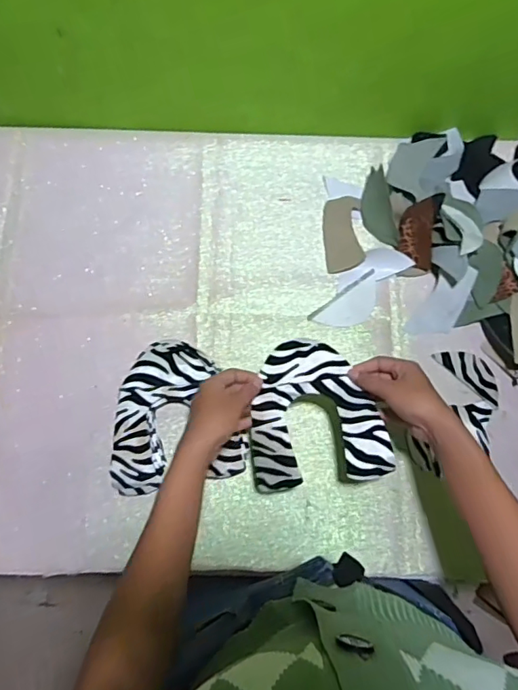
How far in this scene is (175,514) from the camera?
45.3 centimetres

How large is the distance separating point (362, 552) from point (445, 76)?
618 mm

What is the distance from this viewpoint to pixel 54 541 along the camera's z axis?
2.091 ft

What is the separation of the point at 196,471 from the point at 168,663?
0.508 ft

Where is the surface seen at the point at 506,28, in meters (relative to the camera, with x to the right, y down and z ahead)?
(0.298, -0.380, 0.632)

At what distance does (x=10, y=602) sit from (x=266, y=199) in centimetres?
140.2

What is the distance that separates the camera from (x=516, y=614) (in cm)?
42.5

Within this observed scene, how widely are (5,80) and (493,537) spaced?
776mm

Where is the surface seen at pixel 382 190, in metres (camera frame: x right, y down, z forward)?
(0.170, -0.212, 0.723)

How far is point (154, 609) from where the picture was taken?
15.73 inches

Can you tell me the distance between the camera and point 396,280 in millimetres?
730

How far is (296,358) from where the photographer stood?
0.608 m

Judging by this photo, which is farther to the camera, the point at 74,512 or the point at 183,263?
the point at 183,263

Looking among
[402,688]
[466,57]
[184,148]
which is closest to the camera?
[402,688]

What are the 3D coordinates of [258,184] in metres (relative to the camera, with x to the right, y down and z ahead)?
(0.000, -0.232, 0.760)

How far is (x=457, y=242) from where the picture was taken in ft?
2.215

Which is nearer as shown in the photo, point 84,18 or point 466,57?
point 84,18

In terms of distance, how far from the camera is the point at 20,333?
70.2 centimetres

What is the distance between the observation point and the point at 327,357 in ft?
2.001

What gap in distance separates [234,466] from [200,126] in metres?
0.468

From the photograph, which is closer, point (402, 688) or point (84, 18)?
point (402, 688)

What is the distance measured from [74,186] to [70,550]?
19.36 inches

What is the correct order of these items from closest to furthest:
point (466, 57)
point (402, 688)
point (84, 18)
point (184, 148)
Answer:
point (402, 688) < point (84, 18) < point (466, 57) < point (184, 148)
